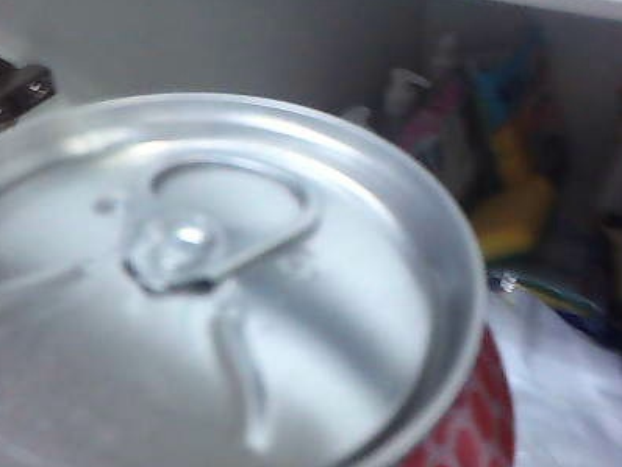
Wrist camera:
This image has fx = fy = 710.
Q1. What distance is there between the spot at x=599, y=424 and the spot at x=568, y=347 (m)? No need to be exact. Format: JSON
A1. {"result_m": 0.07}

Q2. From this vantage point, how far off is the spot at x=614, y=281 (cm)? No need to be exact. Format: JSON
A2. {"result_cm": 58}

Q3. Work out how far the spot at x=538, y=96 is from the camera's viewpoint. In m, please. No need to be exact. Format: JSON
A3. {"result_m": 0.70}

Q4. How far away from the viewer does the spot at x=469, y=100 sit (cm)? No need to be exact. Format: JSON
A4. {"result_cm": 66}

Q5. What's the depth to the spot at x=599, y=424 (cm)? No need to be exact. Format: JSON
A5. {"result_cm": 50}

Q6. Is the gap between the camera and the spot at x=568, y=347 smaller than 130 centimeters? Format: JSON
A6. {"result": true}

